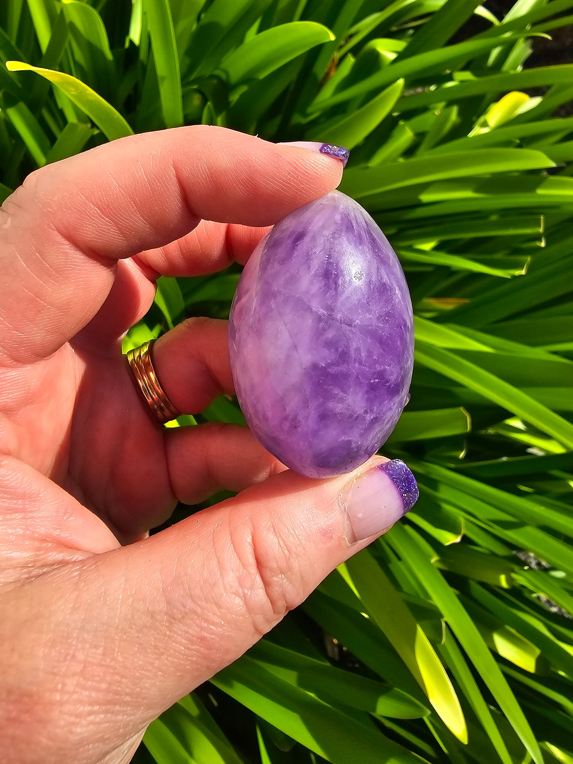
> Can you estimate how wide the amethyst palm stone located at (323,337) actually is? Write numbers in words.
Thirty-five millimetres.
> The amethyst palm stone located at (323,337) or the gold stacked ring located at (150,383) bigger?
The amethyst palm stone.
> Which is more close to camera, the amethyst palm stone located at (323,337) or the gold stacked ring located at (150,383)?
The amethyst palm stone.
